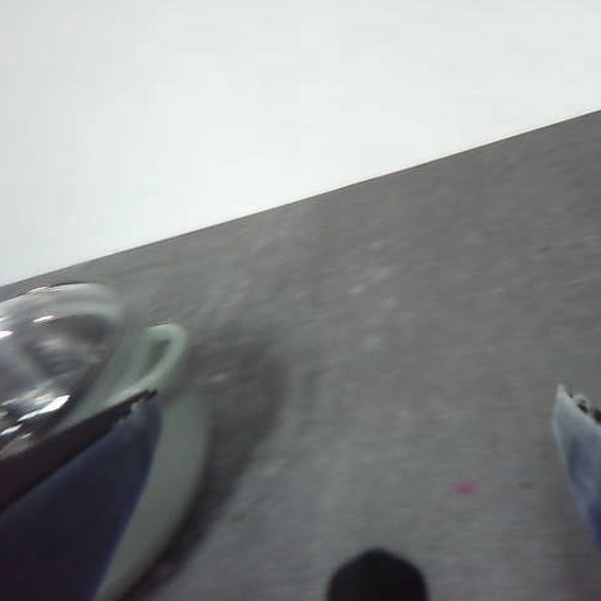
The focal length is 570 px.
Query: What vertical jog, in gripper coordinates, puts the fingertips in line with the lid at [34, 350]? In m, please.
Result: 0.136 m down
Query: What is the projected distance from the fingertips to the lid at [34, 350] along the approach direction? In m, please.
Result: 0.298 m
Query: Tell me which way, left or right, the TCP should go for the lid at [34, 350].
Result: Left
